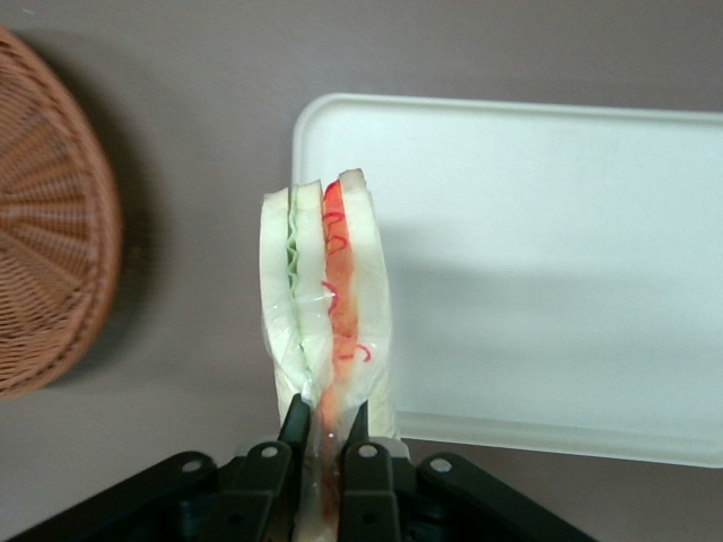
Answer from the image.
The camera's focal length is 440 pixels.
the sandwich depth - 0.145m
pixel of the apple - can't see any apple
